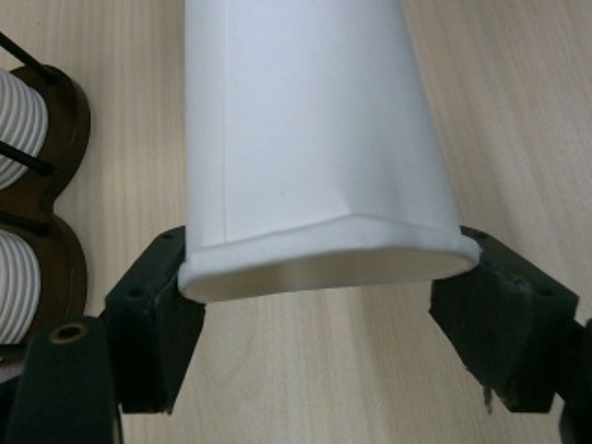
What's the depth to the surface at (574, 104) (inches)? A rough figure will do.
7 in
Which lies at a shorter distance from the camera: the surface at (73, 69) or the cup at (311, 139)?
the cup at (311, 139)
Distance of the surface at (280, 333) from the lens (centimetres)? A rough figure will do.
18 cm
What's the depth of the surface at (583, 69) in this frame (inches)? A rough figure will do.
7 in
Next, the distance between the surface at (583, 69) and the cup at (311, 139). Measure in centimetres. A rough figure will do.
18 cm
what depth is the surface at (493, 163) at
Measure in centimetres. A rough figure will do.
18 cm
